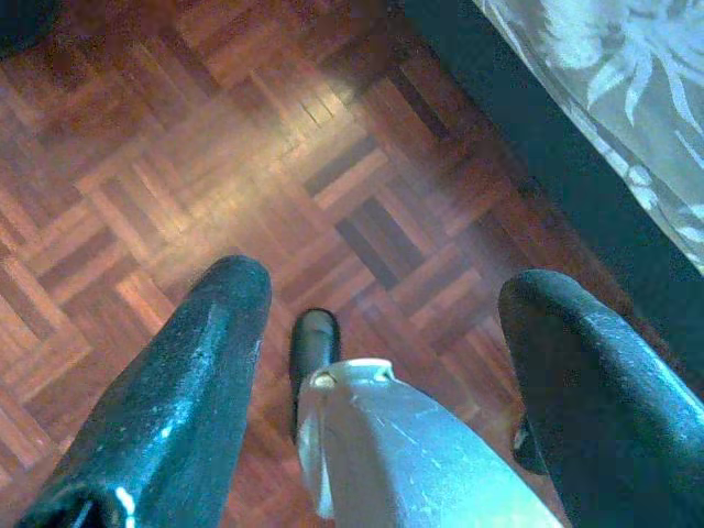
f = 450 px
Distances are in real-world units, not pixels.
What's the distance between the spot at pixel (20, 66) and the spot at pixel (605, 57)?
76.7 centimetres
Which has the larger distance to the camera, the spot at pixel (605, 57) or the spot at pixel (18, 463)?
the spot at pixel (18, 463)
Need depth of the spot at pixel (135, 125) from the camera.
65.4 centimetres
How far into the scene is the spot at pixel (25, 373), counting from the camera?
64.0 centimetres
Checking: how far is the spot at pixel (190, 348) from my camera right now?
6.4 centimetres
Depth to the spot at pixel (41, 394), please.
63.9 centimetres
